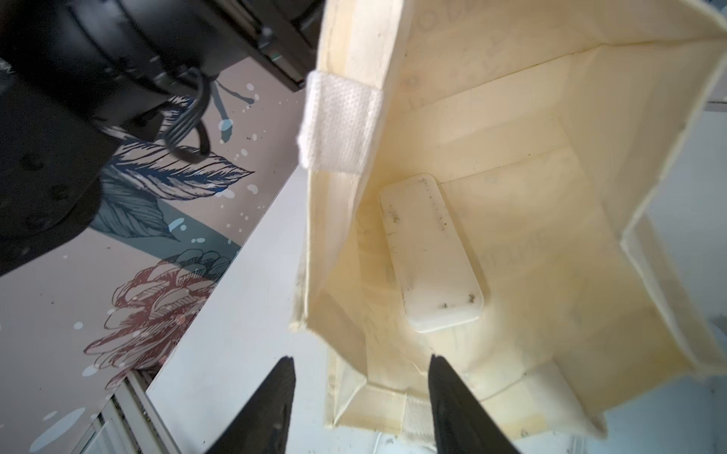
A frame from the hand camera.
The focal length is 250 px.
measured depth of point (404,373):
25.0 centimeters
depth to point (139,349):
47.0 centimeters
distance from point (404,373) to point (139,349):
50.9 centimeters
